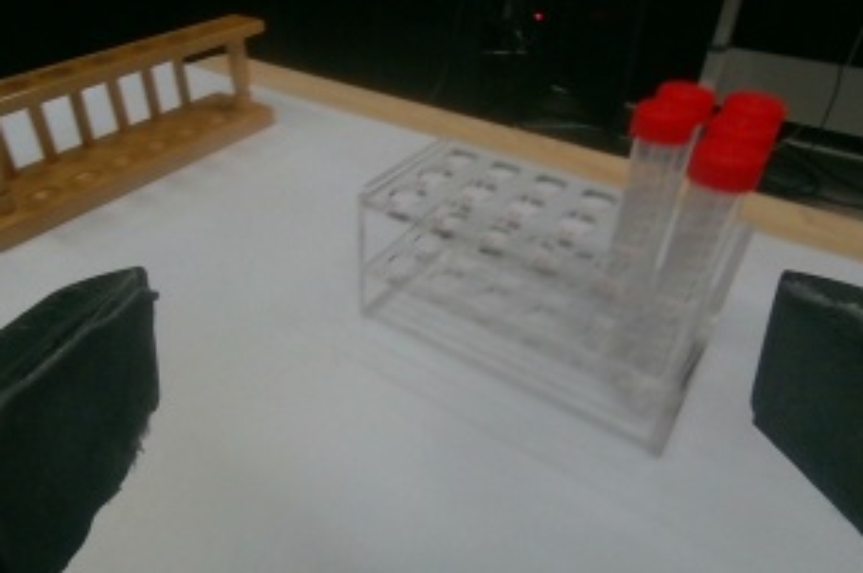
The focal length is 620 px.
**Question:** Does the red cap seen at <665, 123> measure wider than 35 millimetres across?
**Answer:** No

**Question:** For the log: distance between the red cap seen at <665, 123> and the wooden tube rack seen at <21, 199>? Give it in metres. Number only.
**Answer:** 0.374

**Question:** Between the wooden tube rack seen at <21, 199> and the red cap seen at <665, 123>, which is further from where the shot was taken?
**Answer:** wooden tube rack

